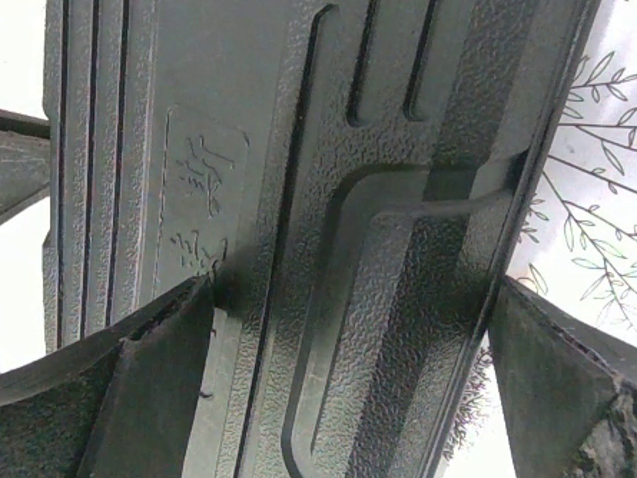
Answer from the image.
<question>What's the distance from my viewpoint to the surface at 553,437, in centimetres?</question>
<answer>approx. 9.9 centimetres</answer>
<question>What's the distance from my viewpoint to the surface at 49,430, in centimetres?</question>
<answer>approx. 7.1 centimetres</answer>
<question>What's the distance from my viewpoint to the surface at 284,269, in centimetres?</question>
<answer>approx. 13.1 centimetres</answer>
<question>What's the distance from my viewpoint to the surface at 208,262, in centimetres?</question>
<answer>approx. 14.9 centimetres</answer>
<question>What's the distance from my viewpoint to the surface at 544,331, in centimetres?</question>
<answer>approx. 10.3 centimetres</answer>
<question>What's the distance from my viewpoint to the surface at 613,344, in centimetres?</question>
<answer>approx. 9.3 centimetres</answer>
